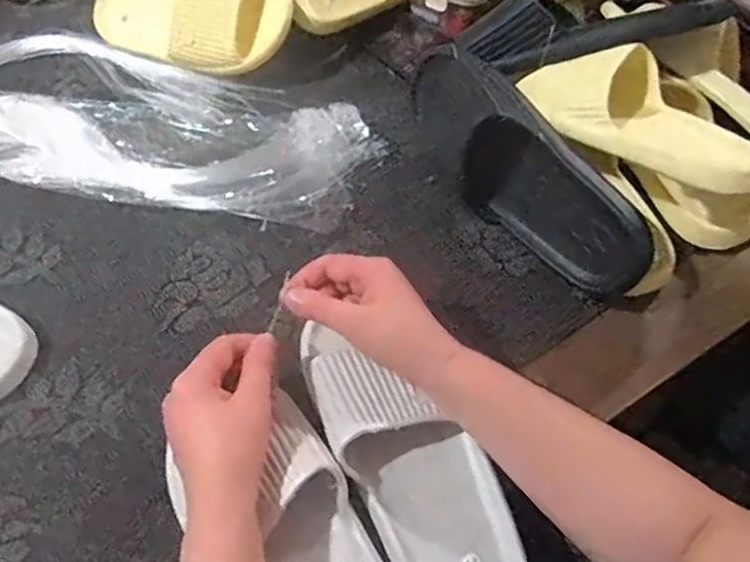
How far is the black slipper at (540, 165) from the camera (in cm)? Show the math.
Edges: (417, 71), (632, 290)
Physical size across the line of sight ~ 27.8 cm
Size in pixels = sqrt((632 - 417)**2 + (290 - 71)**2) = 307 px
Focal length ~ 660 px
Distance from the camera = focal length * physical size / size in pixels = 660 * 27.8 / 307 = 59.8 cm
